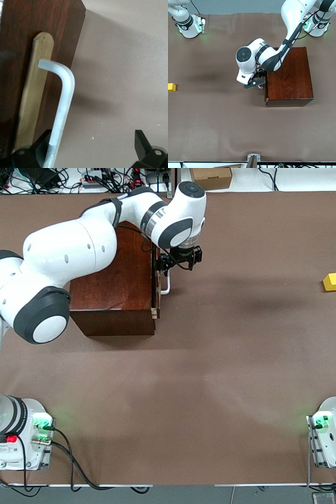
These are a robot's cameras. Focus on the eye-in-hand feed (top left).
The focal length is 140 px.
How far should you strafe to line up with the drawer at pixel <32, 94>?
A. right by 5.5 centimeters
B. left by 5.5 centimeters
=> B
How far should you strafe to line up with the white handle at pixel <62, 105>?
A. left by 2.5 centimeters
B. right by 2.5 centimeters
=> A
